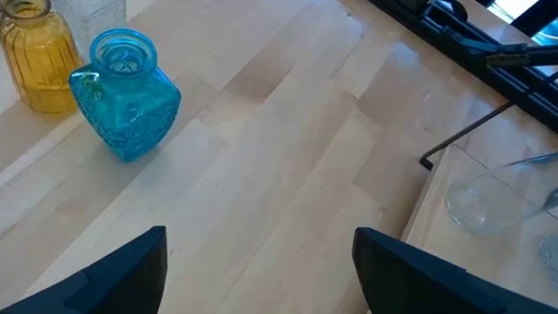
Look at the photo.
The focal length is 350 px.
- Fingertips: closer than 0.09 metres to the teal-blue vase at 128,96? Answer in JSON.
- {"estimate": false}
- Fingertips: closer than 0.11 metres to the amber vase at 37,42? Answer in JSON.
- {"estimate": false}
